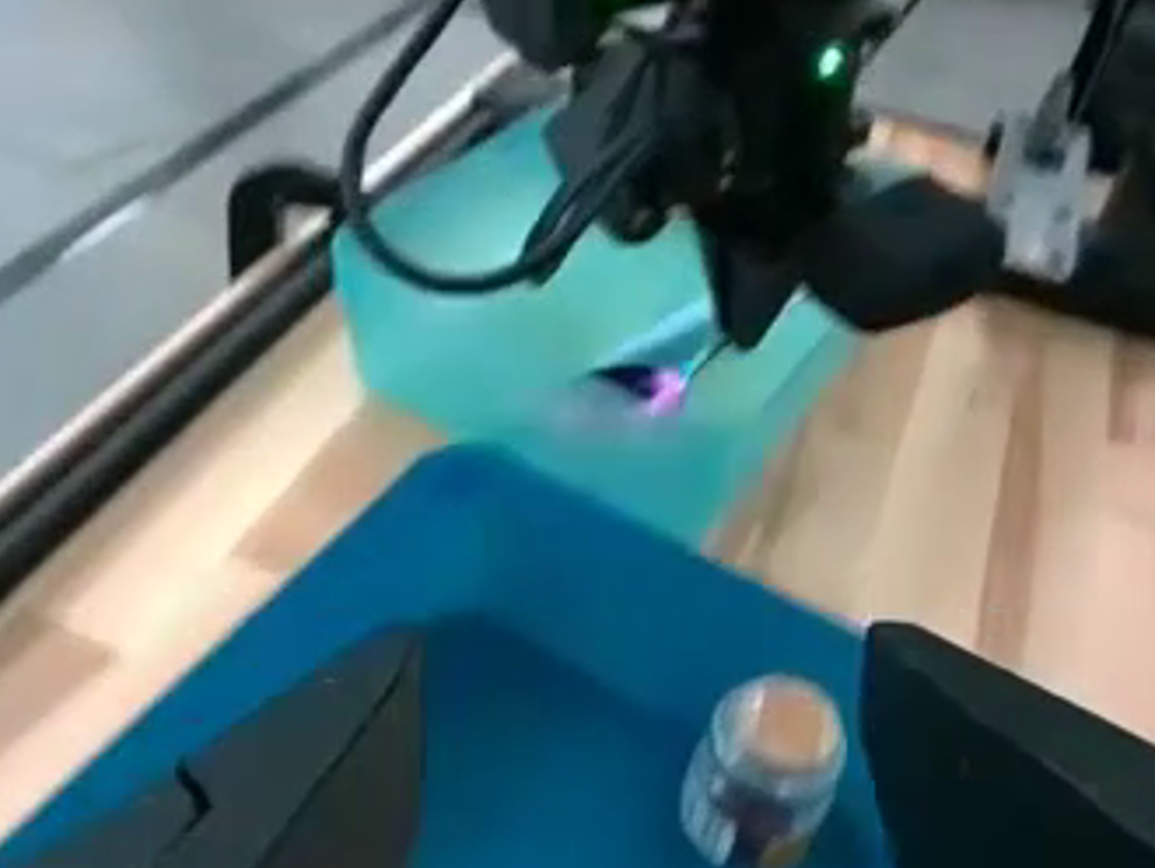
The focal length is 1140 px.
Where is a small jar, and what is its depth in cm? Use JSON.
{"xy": [768, 775], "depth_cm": 30.8}
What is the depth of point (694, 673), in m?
0.371
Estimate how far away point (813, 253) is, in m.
0.370
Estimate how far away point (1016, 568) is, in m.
0.454
